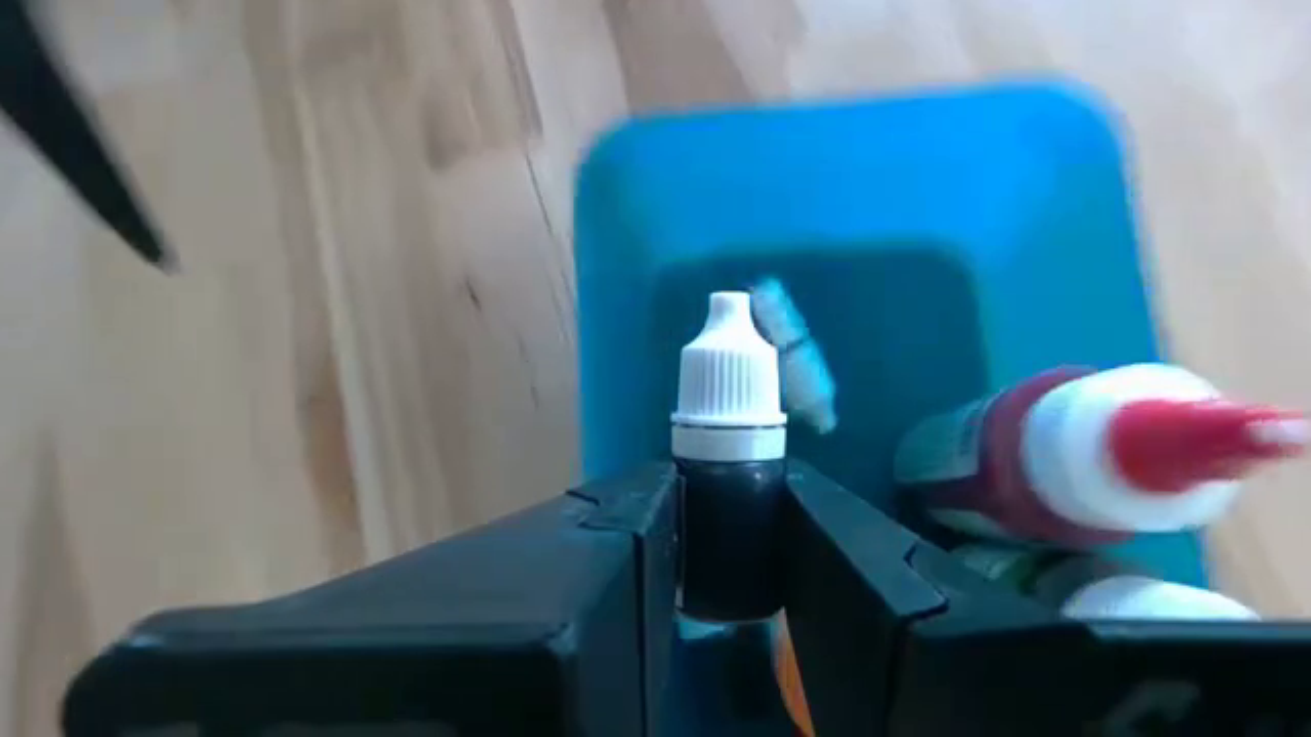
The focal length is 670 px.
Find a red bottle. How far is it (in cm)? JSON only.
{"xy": [1094, 457], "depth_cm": 11.0}
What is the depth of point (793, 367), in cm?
19.5
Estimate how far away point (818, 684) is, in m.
0.081
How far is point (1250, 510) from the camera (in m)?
0.194
